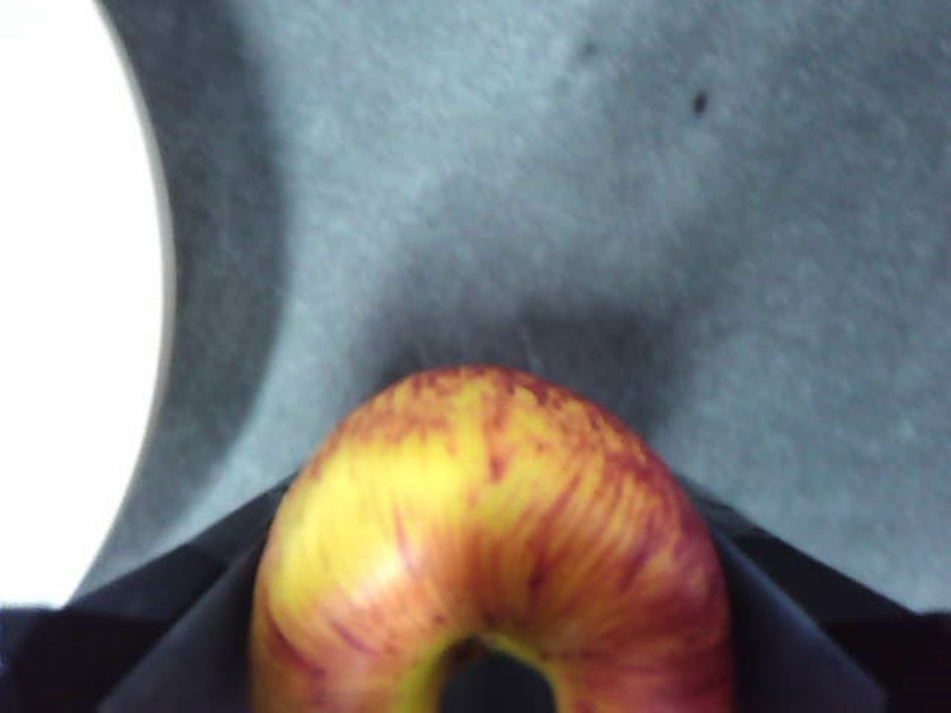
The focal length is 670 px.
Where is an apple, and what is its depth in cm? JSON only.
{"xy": [480, 511], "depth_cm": 7.7}
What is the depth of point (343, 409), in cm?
14.6
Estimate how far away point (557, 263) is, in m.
0.14
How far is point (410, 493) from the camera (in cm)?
7.7
